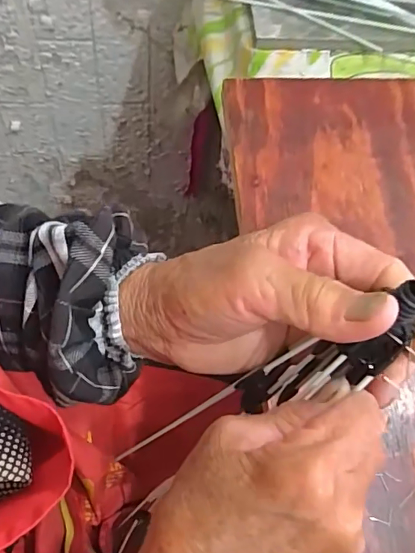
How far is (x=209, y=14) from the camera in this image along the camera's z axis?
0.598 metres

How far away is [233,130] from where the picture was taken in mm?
470

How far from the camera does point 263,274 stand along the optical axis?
20.2cm

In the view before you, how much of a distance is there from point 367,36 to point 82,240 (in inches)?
17.48

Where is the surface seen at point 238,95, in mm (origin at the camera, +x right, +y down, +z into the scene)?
(25, -148, 491)

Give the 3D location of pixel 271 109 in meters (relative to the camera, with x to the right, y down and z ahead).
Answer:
(0.054, -0.133, 0.482)

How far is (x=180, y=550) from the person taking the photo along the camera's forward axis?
0.544 ft

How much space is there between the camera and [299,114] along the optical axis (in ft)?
1.593

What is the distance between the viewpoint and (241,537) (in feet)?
0.520

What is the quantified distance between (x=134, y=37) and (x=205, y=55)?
0.639 ft

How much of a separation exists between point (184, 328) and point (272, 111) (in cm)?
30.8

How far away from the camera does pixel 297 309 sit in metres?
0.199

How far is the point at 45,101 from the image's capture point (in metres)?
0.805

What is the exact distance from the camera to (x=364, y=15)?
0.569m

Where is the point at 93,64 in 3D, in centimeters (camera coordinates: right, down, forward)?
(-16.5, -27.5, 77.1)
